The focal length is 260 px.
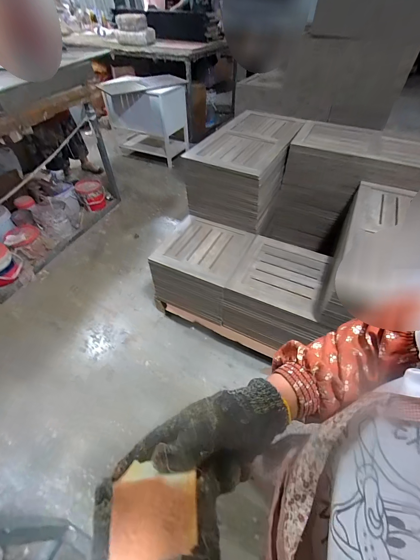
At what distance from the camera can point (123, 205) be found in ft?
6.760

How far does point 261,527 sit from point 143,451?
98.0 centimetres

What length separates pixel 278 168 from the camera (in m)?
1.308

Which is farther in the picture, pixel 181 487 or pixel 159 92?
pixel 159 92

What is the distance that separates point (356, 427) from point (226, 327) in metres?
1.051

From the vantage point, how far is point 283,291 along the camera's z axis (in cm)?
104.2

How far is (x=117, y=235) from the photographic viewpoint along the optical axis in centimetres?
181.4

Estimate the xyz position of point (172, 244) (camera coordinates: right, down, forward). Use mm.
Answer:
(-172, -164, 1211)

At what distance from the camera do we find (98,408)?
113.2 cm

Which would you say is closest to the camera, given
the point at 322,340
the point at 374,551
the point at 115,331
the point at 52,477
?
the point at 374,551

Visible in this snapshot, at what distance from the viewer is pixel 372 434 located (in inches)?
8.14

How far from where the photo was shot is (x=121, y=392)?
46.23 inches

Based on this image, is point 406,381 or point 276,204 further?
point 276,204

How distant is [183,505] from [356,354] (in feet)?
0.739

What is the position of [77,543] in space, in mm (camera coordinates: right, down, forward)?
(-428, 853, 853)

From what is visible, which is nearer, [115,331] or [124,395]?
[124,395]

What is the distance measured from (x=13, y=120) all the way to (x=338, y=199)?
162.2 centimetres

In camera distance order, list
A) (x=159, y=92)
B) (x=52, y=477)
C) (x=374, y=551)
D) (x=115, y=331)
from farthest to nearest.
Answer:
(x=159, y=92), (x=115, y=331), (x=52, y=477), (x=374, y=551)

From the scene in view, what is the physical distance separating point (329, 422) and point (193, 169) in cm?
109.0

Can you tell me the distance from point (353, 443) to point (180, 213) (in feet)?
6.701

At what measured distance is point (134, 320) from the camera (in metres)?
1.454

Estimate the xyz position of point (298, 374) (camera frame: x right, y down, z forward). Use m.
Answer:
(0.097, 0.103, 0.279)

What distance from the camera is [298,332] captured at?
102.0 cm
